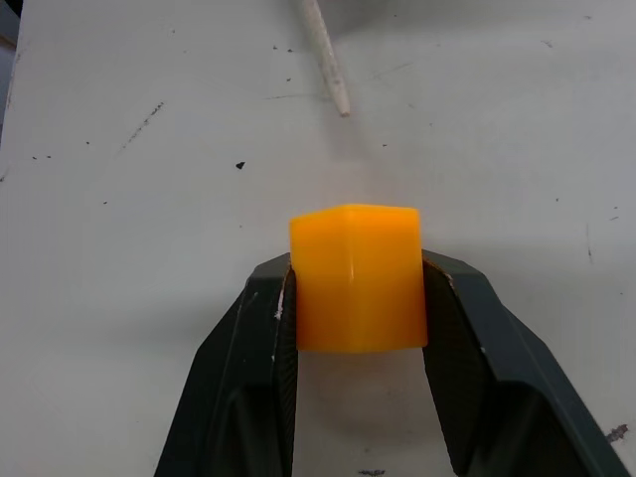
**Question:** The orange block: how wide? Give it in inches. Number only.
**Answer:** 1.1

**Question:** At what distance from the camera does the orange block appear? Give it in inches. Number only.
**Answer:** 3.1

